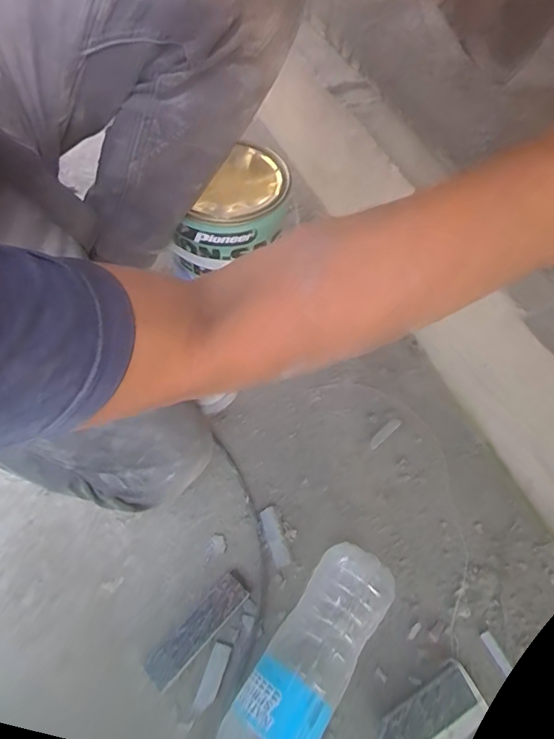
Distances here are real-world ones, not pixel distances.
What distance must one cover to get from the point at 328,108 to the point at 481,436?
564 mm

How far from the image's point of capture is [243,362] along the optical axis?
23.5 cm

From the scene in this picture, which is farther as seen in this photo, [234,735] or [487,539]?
[487,539]

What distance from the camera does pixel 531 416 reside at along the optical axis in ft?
1.695

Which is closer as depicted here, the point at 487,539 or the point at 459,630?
the point at 459,630

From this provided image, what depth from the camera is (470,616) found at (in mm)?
500

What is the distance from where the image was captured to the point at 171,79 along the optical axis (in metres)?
0.357

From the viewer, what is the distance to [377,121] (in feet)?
2.162

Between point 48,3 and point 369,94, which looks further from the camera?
point 369,94

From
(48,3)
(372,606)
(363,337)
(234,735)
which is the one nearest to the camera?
(363,337)

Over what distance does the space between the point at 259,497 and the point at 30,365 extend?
0.413 meters

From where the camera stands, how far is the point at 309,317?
222 millimetres

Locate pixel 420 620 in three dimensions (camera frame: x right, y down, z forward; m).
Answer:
(0.155, 0.271, 0.499)

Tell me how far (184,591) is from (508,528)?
0.384 metres

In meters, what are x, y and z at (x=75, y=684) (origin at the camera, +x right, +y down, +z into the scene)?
(-0.170, 0.266, 0.391)

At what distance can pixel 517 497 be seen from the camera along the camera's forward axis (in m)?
0.587

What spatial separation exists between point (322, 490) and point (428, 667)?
0.676 feet

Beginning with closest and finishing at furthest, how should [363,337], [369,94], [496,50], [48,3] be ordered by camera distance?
1. [363,337]
2. [496,50]
3. [48,3]
4. [369,94]

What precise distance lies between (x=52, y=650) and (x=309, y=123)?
853 mm

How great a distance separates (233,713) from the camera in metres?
0.407

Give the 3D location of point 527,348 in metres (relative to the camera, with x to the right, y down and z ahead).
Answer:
(0.265, -0.022, 0.490)

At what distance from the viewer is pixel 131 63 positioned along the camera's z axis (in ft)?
1.185

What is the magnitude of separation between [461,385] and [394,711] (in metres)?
0.380
